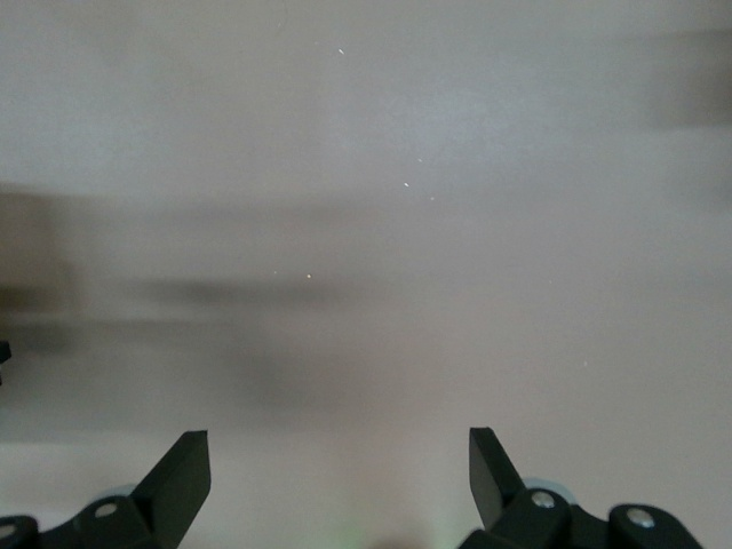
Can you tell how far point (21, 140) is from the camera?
It's 558 mm away.

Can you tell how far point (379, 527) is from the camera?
It's 687 mm away.

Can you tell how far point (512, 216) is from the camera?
It's 554 mm away.

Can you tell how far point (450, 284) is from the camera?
It's 580 mm away.

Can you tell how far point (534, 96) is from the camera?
It's 517 mm away.

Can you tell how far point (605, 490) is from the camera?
It's 649 mm away.

